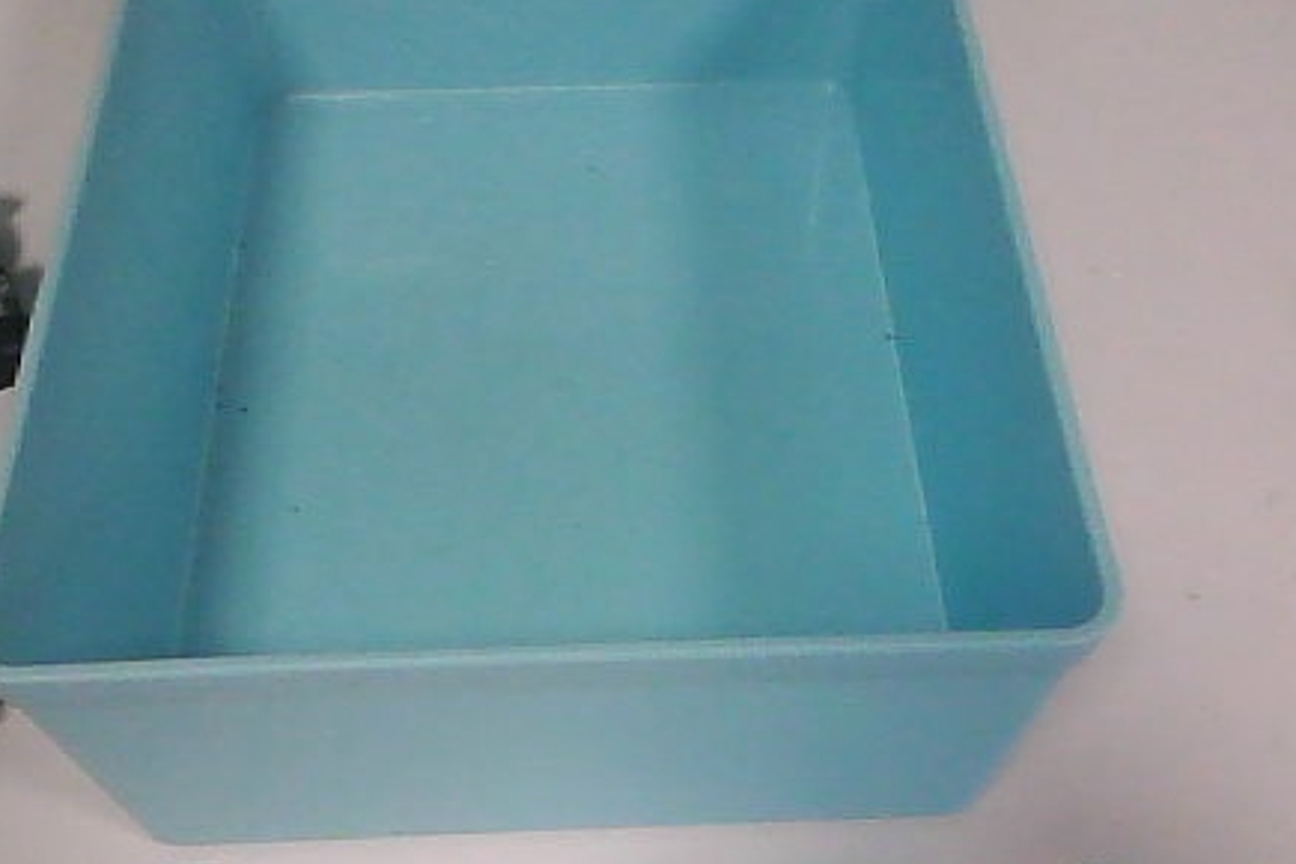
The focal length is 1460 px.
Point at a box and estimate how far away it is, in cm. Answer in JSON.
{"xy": [543, 406], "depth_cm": 46.3}
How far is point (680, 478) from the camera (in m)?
0.448
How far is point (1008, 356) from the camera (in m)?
0.361
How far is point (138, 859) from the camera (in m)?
0.388
